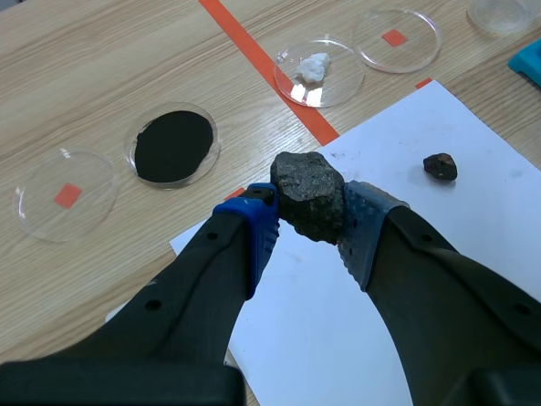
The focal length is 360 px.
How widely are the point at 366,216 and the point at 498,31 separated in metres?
0.39

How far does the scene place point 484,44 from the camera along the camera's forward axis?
1.235 ft

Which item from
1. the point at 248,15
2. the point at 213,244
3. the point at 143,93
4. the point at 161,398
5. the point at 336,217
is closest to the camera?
the point at 161,398

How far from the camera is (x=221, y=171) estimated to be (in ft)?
1.09

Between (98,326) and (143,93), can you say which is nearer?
(98,326)

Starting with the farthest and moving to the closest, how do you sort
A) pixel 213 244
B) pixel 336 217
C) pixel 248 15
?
pixel 248 15 → pixel 336 217 → pixel 213 244

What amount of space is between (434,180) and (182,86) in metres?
0.27

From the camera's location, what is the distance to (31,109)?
1.259 ft

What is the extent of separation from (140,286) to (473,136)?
1.061 feet

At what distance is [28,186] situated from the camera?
34.2cm

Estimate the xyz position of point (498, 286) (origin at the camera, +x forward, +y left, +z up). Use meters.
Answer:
(0.079, -0.051, -0.019)

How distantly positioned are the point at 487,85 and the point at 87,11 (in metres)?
0.47

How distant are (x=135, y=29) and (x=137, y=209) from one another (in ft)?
0.78

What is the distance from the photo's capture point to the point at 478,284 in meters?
0.08

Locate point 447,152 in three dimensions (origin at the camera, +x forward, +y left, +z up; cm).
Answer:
(32.4, -16.2, 4.6)

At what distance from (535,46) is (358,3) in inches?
7.53

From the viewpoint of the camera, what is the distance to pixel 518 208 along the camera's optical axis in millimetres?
297

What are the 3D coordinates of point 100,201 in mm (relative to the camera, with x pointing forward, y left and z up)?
(328, 154, 2)

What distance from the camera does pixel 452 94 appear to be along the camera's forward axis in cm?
35.1

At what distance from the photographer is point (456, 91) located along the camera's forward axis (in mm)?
353

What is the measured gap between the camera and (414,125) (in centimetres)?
33.9

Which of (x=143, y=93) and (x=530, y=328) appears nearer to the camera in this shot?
(x=530, y=328)

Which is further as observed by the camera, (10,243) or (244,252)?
(10,243)
